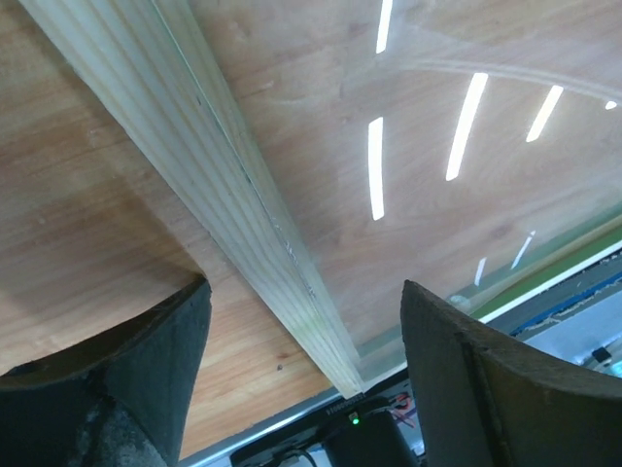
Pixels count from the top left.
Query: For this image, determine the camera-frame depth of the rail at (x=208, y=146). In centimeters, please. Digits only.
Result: 10.5
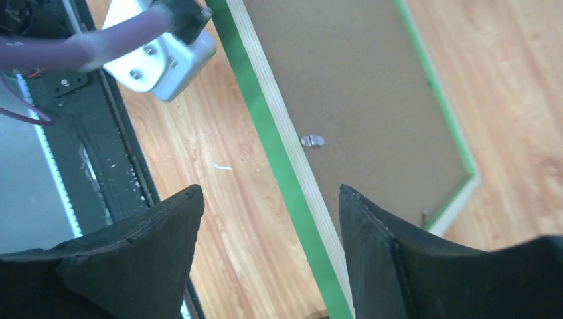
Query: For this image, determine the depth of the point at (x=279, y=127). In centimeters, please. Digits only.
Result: 17.5
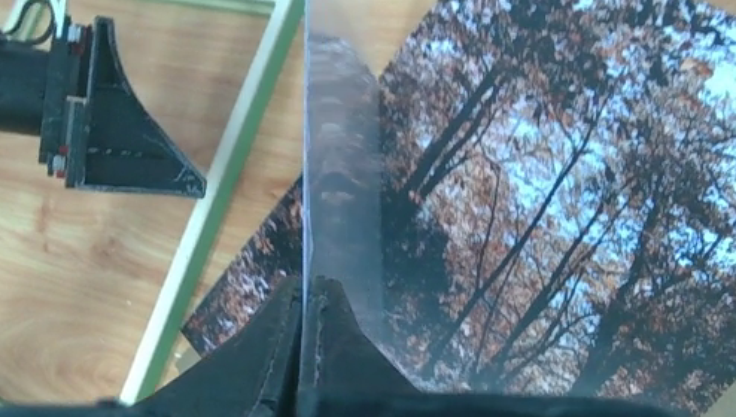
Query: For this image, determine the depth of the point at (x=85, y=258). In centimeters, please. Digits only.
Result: 55.4
